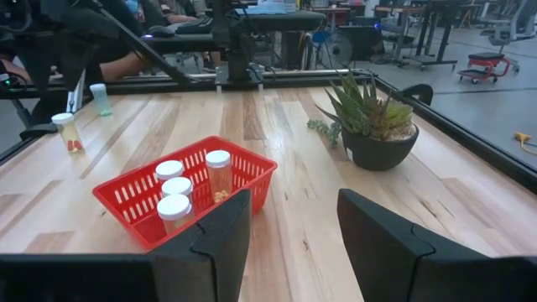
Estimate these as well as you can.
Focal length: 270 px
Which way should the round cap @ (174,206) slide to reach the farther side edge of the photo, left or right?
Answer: right
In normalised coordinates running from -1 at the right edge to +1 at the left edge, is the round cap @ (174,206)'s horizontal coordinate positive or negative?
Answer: positive
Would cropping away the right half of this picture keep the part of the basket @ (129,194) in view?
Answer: yes
